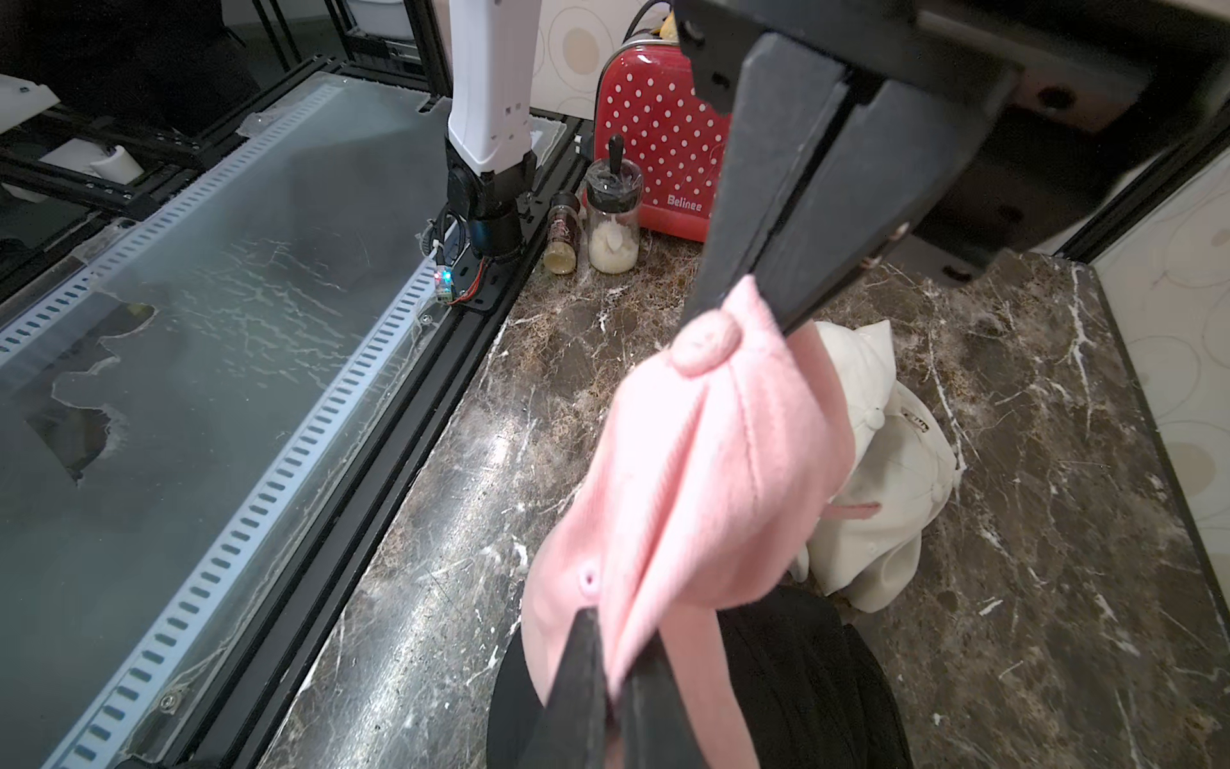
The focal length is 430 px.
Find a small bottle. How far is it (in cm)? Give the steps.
Position in the image: (561, 249)
Opposite edges: (558, 274), (569, 192)
Apparent size = √((569 - 558)² + (274 - 192)²) = 83 px
True size ≈ 10.9 cm
Distance = focal length · true size / apparent size = 430 · 10.9 / 83 = 56.5 cm
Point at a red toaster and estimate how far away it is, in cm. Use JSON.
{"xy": [672, 129], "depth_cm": 48.1}
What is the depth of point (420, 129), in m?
0.69
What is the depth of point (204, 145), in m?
0.62
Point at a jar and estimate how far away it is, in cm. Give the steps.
Position in the image: (612, 188)
Opposite edges: (586, 204), (640, 204)
Apparent size = 640 - 586 = 54 px
True size ≈ 6.0 cm
Distance = focal length · true size / apparent size = 430 · 6.0 / 54 = 47.8 cm
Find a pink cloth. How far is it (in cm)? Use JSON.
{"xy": [724, 457], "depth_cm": 7.5}
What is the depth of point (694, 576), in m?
0.07
